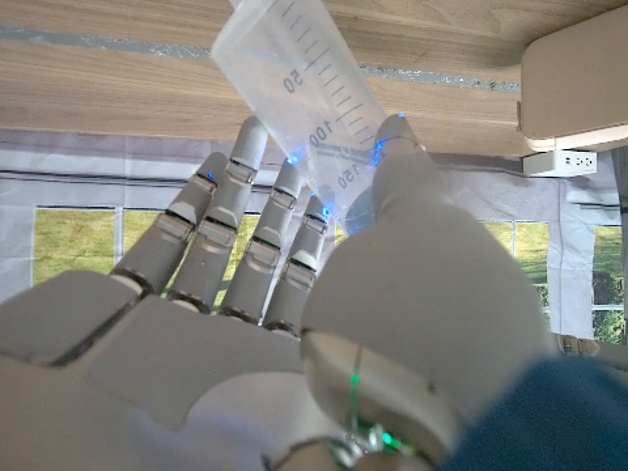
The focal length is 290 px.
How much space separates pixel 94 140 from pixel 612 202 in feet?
4.009

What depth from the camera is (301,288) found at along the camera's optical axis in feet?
0.413

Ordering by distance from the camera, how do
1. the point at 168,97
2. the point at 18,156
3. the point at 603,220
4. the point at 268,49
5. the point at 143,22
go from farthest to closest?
the point at 603,220 → the point at 18,156 → the point at 168,97 → the point at 143,22 → the point at 268,49

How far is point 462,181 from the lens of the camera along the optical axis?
28.58 inches

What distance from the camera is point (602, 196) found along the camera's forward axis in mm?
863

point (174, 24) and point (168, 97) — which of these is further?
point (168, 97)

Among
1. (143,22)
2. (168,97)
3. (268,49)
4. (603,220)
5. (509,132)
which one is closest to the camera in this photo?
(268,49)

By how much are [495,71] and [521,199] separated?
0.492 m

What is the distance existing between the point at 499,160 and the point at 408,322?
2.789 feet

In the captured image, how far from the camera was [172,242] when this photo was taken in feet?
0.336

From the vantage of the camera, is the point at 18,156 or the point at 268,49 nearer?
the point at 268,49

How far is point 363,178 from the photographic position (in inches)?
5.20

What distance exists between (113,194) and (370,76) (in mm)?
443

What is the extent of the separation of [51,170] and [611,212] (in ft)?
4.198

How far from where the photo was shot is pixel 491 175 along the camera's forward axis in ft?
2.475

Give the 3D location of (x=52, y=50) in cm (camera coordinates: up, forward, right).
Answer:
(16.8, 26.3, -25.7)

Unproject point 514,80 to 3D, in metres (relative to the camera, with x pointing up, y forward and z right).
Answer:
(0.180, 0.412, 0.250)

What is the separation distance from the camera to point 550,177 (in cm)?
81.5

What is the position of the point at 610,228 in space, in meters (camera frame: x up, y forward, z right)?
(0.014, 0.864, 0.758)

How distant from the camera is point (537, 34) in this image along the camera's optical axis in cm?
32.3

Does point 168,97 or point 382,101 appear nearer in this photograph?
point 168,97

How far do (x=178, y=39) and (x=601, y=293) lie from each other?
42.18 inches

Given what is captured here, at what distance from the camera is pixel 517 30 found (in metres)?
0.314
